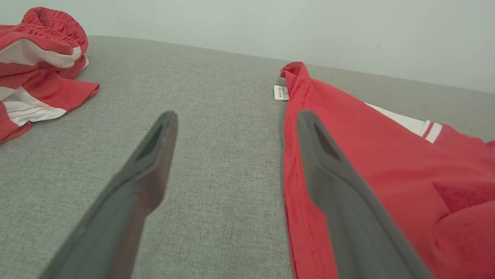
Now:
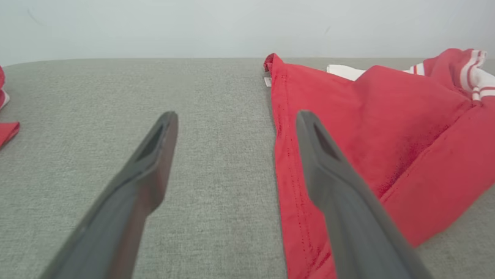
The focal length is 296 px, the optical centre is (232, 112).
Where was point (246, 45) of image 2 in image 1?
[297, 51]
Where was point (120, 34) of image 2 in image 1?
[182, 23]
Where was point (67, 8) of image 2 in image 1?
out of view
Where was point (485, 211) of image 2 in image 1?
out of view
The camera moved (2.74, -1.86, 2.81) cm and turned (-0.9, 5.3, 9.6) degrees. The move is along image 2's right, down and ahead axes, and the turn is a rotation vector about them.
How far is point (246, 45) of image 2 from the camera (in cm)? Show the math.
Match in image 1: (297, 51)
Lens distortion: small
Without the rotation = (297, 51) rotated by (0.9, -5.3, -9.6) degrees = (258, 39)
Disparity in x = 258 - 246 = 12 px
Pixels from centre = 258 - 232 = 26 px
Depth = (focal length * move right - pixels from centre * move ahead) / disparity = (296 * 2.74 - 26 * 2.81) / 12 = (811.04 - 73.06) / 12 = 737.98 / 12 = 61.5 cm
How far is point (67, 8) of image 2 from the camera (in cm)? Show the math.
Match in image 1: out of view, so can't triangulate
Estimated depth ≈ 54.9 cm
